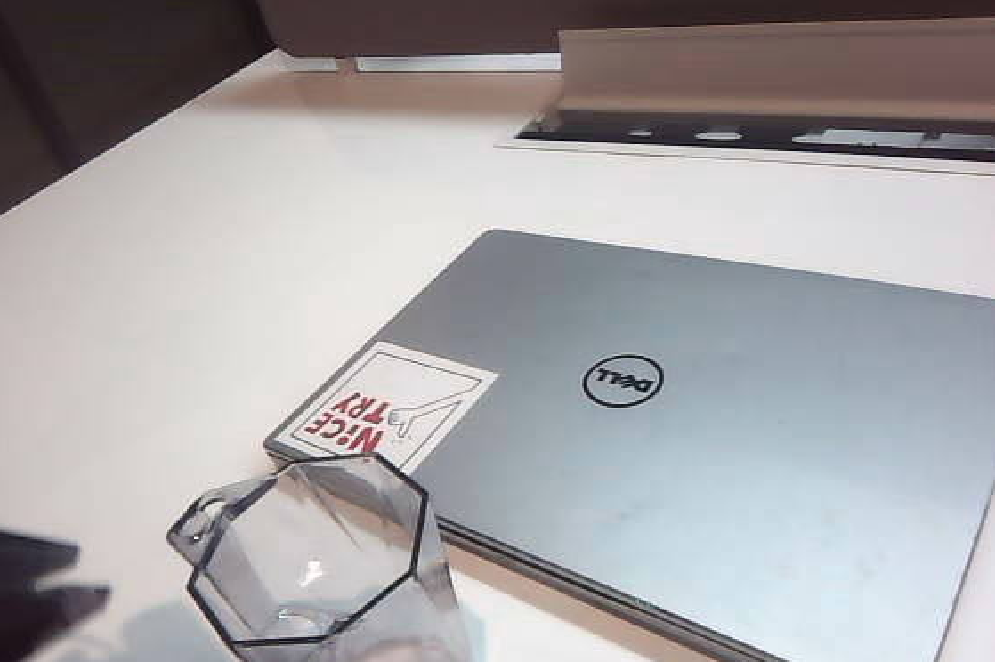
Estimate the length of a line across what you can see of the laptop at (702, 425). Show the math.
Real size ≈ 32.0 cm
Edge pixels: (397, 314), (981, 527)
Size in the image = √((981 - 397)² + (527 - 314)²) = 622 px
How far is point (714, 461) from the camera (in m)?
0.354
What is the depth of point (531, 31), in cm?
77.2
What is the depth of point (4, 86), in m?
2.377
